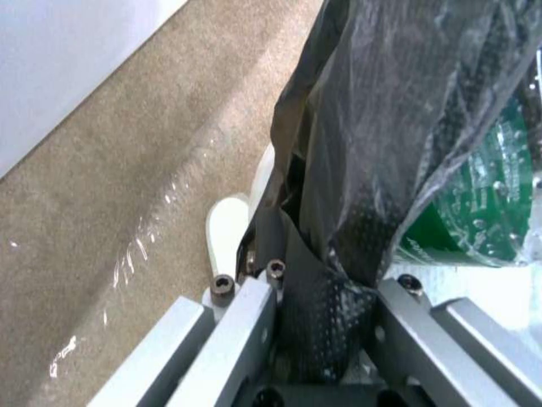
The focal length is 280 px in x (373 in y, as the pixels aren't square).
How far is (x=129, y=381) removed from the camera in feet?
0.200

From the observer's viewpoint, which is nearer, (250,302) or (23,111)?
(250,302)

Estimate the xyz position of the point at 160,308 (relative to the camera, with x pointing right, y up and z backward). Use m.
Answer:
(-0.148, -0.106, -0.372)

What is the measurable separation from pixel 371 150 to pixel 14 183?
419mm

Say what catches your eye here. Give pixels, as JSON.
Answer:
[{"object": "clear green-labelled bottle", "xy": [480, 192]}]

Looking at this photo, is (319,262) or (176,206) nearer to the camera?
(319,262)

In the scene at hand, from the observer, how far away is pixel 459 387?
58 mm

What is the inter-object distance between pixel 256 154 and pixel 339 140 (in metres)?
0.433

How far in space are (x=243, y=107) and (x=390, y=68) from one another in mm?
467

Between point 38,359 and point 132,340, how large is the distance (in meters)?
0.095

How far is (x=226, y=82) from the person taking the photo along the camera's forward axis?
50.8cm

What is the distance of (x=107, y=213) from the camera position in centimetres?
36.8

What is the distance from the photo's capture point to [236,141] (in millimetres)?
490

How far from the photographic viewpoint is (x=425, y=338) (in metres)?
0.068

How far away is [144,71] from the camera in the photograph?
1.428 feet

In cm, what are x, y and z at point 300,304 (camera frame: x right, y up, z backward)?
(0.9, -2.3, -8.5)

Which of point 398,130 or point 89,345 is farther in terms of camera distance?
point 89,345

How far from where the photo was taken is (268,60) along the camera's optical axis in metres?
0.574
